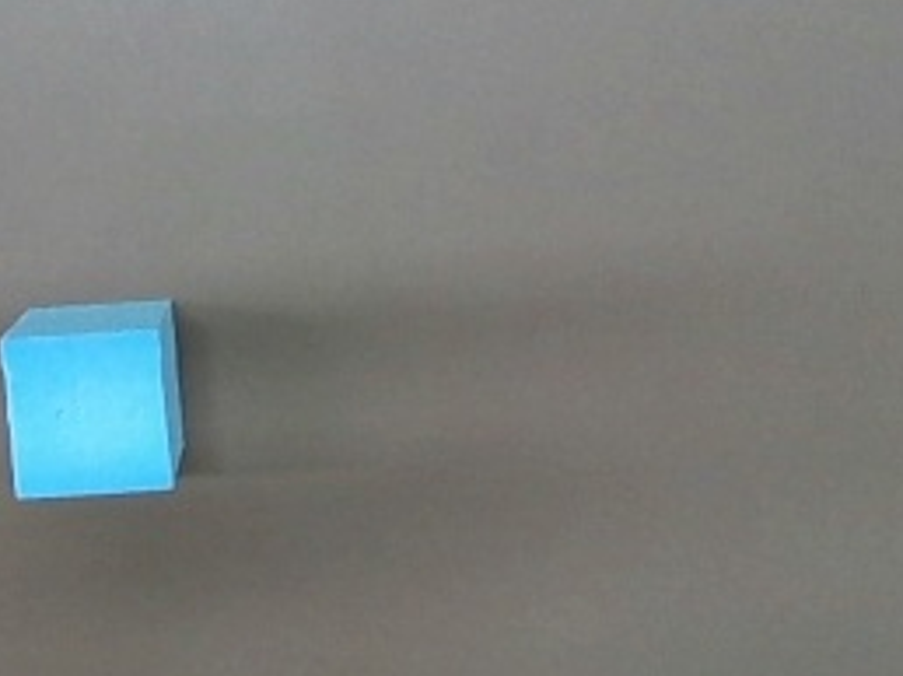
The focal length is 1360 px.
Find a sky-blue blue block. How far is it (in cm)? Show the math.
Location: (96, 401)
Opposite edges: (4, 406), (179, 395)
Size in pixels = √((179 − 4)² + (406 − 395)²) = 175 px
Actual size ≈ 6.2 cm
Depth = focal length × actual size / size in pixels = 1360 × 6.2 / 175 = 48.2 cm
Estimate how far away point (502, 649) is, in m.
0.576
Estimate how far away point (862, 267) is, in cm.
54.4
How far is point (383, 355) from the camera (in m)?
0.551
